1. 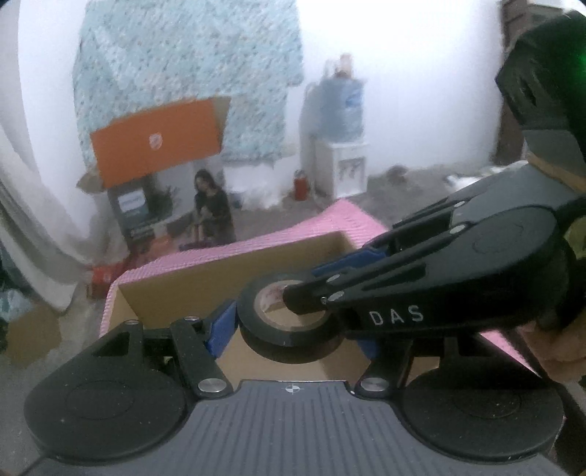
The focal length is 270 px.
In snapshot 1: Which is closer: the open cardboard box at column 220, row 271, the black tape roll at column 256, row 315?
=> The black tape roll.
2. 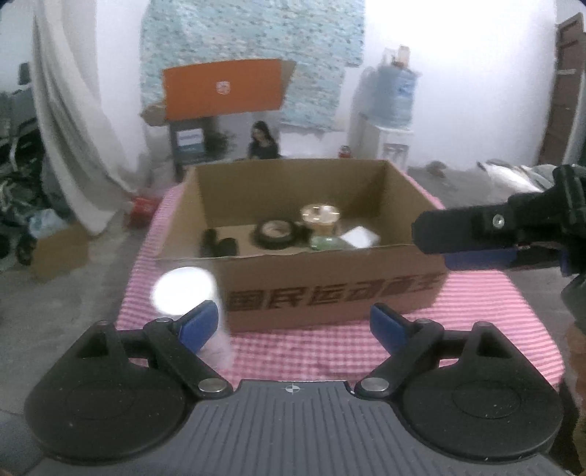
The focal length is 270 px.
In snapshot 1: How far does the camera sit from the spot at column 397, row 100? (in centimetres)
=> 168.6 cm.
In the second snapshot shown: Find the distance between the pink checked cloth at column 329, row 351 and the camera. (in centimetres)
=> 27.4 cm.
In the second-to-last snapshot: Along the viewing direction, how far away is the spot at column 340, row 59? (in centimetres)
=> 128.4 cm.
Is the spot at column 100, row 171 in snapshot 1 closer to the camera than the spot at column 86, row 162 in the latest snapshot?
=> Yes.
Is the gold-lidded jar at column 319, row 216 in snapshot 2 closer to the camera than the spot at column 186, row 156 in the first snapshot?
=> Yes.
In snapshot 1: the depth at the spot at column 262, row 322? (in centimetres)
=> 13.6 cm.
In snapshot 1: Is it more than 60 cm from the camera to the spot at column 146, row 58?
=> Yes.
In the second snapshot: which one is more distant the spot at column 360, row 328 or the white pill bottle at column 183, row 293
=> The spot at column 360, row 328.
